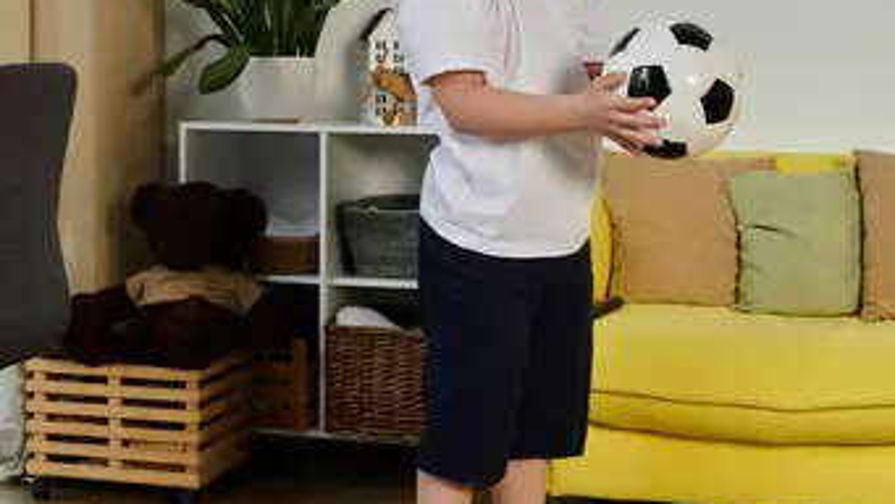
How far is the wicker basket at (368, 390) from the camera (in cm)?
363.5
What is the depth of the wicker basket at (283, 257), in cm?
381.4
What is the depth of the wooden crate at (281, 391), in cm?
373.4
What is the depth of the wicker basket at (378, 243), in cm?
370.7
